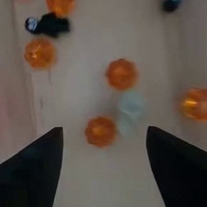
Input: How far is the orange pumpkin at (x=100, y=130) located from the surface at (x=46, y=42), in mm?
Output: It comes to 83 millimetres.
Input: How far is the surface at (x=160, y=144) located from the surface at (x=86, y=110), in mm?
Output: It comes to 86 millimetres.
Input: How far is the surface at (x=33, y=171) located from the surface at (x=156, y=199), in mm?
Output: It comes to 129 millimetres.
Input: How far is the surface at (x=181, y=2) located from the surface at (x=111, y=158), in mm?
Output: It comes to 129 millimetres.
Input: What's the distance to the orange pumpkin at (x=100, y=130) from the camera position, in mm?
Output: About 167 millimetres.
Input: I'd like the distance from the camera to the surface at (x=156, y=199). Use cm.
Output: Estimated at 16.5 centimetres.
